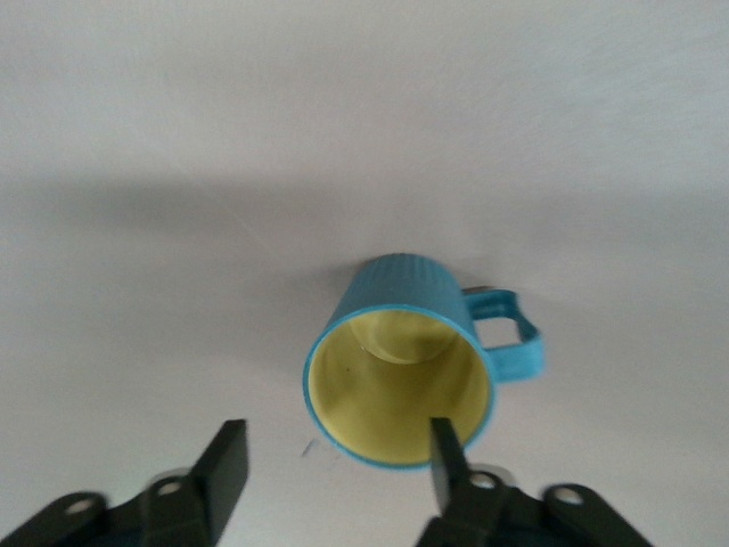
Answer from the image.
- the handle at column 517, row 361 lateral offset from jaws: Right: 87 millimetres.
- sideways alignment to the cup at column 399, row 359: Right: 32 millimetres.
